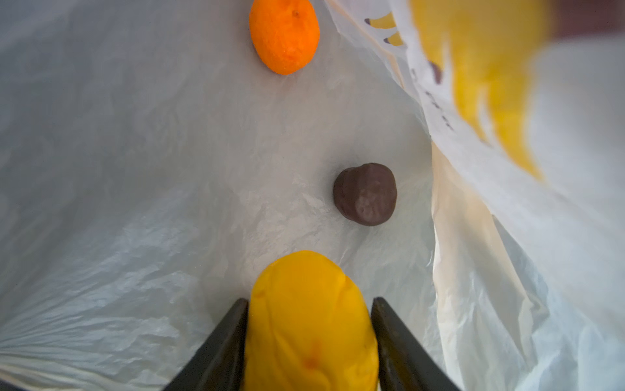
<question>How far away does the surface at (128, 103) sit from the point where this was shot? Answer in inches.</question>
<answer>6in</answer>
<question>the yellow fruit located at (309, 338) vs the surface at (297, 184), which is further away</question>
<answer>The surface at (297, 184)</answer>
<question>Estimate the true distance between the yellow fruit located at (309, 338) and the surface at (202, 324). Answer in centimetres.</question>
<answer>14cm</answer>
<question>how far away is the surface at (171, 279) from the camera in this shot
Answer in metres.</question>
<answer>0.16m</answer>
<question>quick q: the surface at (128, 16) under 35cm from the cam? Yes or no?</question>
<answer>Yes</answer>
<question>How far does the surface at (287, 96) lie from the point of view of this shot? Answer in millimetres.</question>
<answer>206mm</answer>
